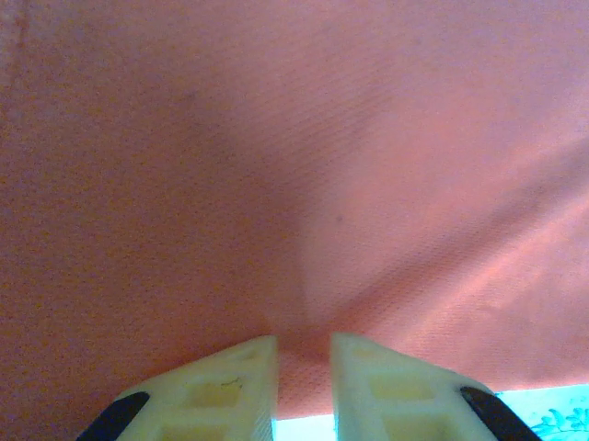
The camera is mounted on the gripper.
The surface at x=168, y=334 or the surface at x=536, y=84, farther from camera?
the surface at x=536, y=84

Do you think the surface at x=542, y=286 or the surface at x=445, y=74 is closer to the camera?
the surface at x=445, y=74

How far back from the lens is the surface at x=5, y=319? A rough figure will do.
7 cm

Looking at this photo, what's the depth of the surface at x=333, y=334? A rough figure will do.
9 cm

